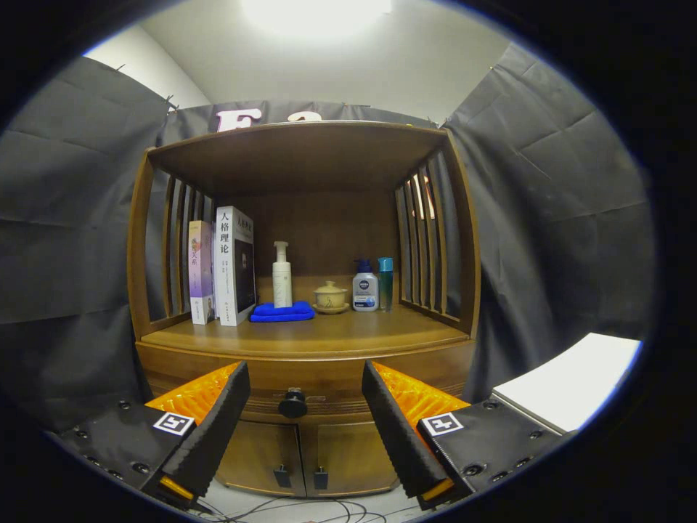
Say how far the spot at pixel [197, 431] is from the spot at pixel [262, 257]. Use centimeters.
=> about 61 centimeters
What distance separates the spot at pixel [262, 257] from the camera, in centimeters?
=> about 63 centimeters
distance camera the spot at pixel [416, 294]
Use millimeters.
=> about 565 millimeters
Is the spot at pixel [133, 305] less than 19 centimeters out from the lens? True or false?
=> false
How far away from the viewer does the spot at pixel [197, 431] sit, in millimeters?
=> about 51 millimeters
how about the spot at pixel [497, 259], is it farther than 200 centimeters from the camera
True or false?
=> false
